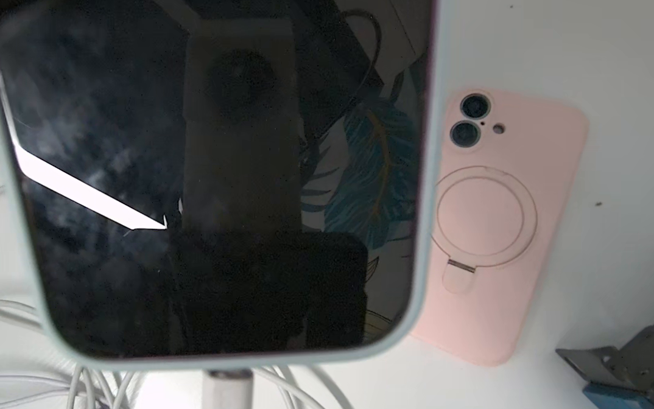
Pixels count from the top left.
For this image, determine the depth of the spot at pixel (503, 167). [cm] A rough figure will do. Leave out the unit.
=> 28
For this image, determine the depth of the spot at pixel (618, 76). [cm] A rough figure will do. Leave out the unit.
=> 31
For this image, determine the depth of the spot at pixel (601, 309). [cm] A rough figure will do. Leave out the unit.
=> 27
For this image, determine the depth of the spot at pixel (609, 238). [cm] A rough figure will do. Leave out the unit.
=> 28
